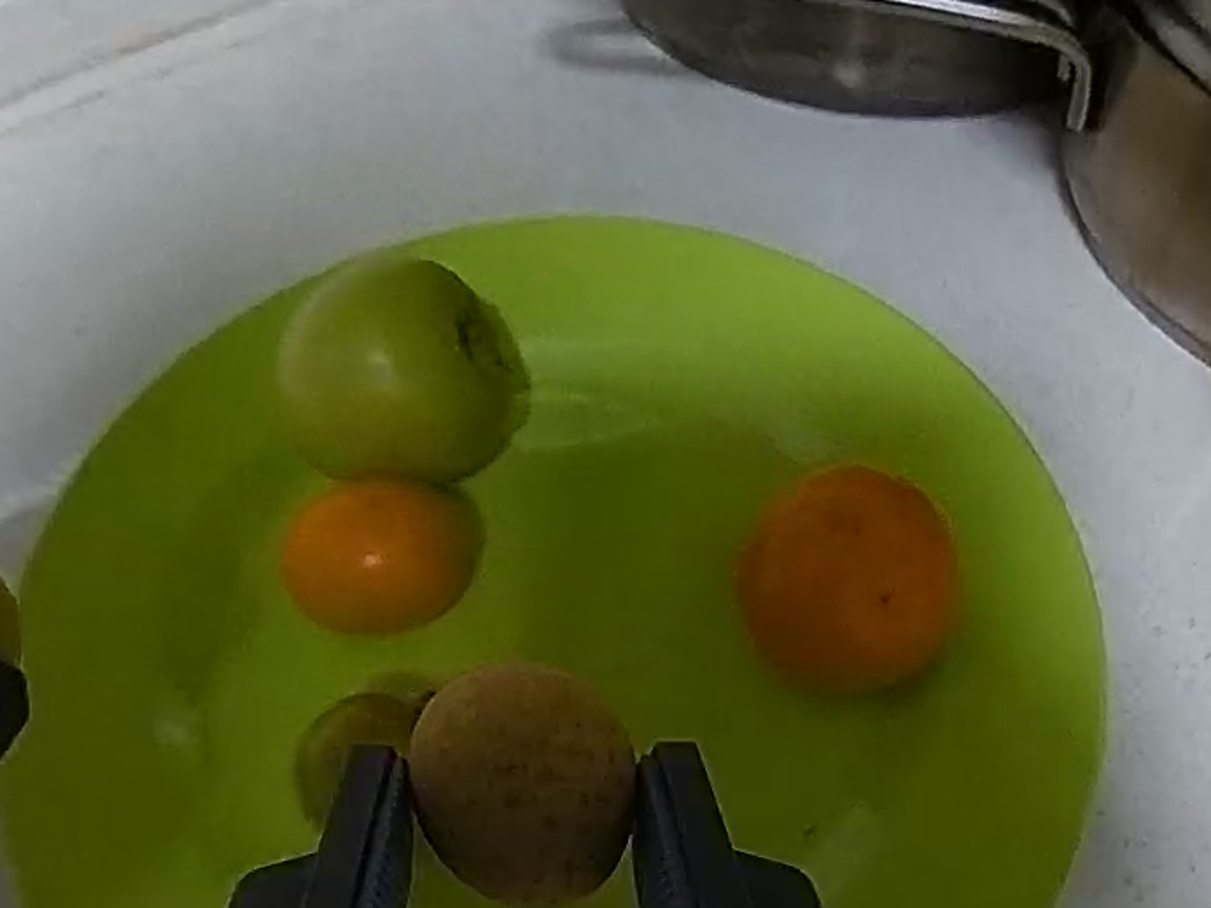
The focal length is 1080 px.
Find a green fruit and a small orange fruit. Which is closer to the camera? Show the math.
Green fruit: pixel (403, 375), depth ≈ 20.6 cm
Small orange fruit: pixel (851, 579), depth ≈ 17.8 cm
Compare the depths: 17.8 < 20.6
Answer: small orange fruit
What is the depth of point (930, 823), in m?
0.173
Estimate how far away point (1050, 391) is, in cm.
24.5
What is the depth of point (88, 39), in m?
0.387
